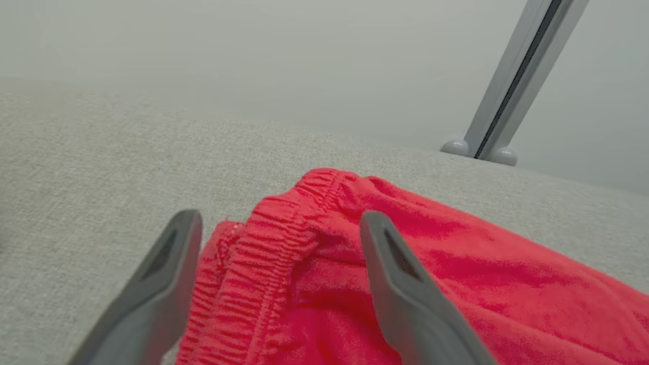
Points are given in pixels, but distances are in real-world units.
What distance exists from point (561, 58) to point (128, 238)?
591mm

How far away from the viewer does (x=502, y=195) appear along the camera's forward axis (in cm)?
30.0

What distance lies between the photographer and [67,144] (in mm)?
262

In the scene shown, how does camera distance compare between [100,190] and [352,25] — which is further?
[352,25]

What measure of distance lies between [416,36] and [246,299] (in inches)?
20.18

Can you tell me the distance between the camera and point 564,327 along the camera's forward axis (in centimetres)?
15.7

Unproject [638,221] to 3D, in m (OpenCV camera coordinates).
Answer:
(0.218, 0.027, 0.299)

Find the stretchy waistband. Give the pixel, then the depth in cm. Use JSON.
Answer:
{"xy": [252, 276], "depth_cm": 13.8}

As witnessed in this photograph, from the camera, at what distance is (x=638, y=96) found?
0.59 metres

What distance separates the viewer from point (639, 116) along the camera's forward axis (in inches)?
23.98

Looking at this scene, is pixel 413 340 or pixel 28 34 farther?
pixel 28 34

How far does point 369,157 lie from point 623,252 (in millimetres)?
170

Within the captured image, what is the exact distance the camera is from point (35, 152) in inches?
9.75

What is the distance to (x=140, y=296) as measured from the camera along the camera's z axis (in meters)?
0.07

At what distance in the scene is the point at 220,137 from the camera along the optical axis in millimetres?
303

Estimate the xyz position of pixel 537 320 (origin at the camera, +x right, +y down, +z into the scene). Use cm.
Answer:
(7.9, 5.1, 15.7)

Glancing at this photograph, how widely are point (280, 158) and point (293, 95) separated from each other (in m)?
0.35

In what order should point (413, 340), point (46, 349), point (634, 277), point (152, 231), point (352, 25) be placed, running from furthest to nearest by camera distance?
point (352, 25) > point (634, 277) > point (152, 231) > point (46, 349) > point (413, 340)
